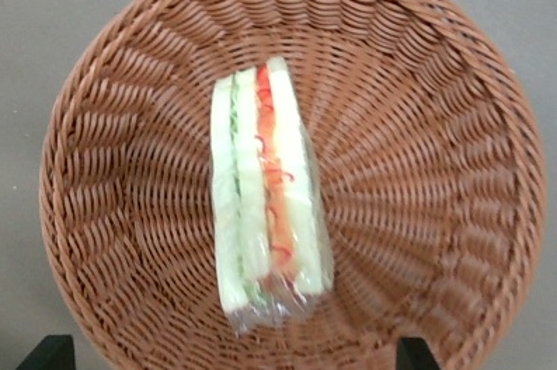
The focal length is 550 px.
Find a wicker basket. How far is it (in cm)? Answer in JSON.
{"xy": [445, 108], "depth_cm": 33.8}
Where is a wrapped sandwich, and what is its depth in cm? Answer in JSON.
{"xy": [265, 195], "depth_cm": 25.9}
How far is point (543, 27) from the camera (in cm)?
34.5
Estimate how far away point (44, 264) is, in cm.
38.4
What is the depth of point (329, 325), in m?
0.366
